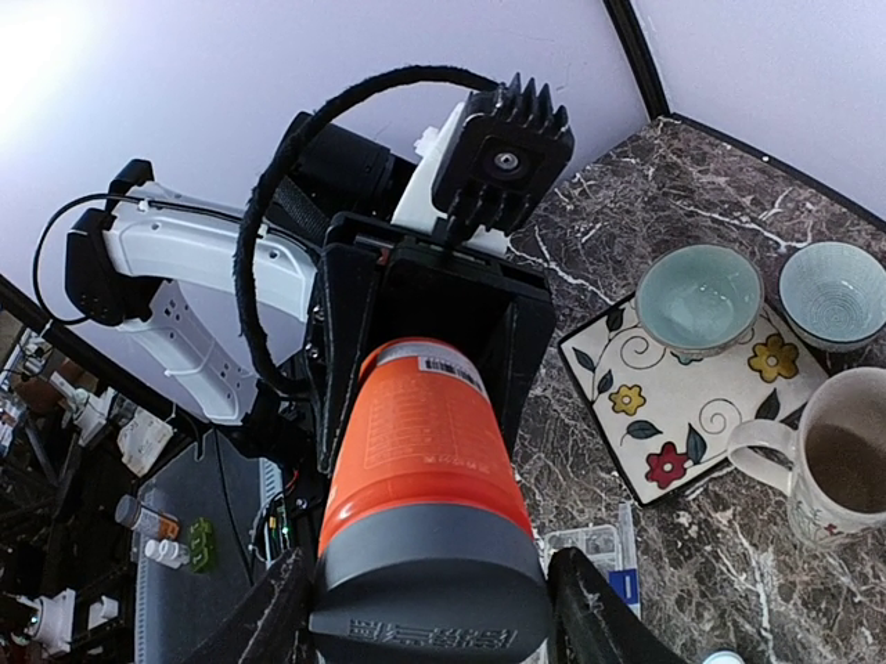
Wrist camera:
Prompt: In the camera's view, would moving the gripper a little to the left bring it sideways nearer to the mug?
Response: No.

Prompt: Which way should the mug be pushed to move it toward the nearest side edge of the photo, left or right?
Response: Right.

